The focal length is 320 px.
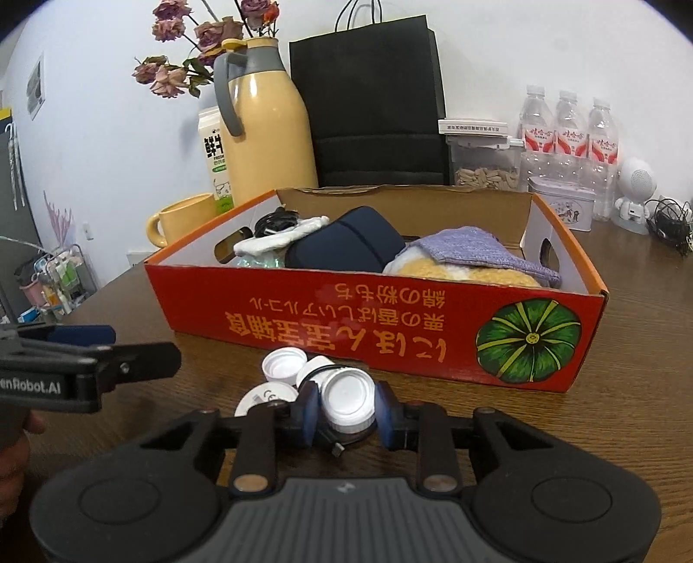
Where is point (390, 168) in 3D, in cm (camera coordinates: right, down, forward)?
(6.9, -23.0, 47.6)

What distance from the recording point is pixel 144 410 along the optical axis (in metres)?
0.19

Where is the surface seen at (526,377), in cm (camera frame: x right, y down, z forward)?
(10.4, 3.8, 16.4)

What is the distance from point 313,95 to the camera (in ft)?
1.50

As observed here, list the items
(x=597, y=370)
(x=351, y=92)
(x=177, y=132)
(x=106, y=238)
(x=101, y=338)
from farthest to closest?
(x=106, y=238) → (x=177, y=132) → (x=351, y=92) → (x=101, y=338) → (x=597, y=370)

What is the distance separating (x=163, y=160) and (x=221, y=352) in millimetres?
859

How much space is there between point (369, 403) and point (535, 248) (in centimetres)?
24.1

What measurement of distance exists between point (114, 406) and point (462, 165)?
1.673ft

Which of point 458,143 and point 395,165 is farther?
point 395,165

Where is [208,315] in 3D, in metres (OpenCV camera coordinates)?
(-0.106, 0.003, 0.231)

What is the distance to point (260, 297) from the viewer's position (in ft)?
0.65

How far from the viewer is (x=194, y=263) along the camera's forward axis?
280 mm

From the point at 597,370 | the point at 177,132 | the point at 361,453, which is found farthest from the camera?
the point at 177,132

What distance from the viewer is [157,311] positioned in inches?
12.23

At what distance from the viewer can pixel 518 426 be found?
0.08 m

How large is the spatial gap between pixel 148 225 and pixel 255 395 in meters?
0.45

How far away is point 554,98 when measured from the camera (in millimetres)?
380

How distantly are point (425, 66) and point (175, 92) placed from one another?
43.5cm

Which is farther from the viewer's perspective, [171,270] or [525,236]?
[525,236]

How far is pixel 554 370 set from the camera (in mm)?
154

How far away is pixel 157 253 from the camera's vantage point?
242 millimetres

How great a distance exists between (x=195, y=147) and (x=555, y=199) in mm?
836

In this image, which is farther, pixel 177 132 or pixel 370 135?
pixel 177 132
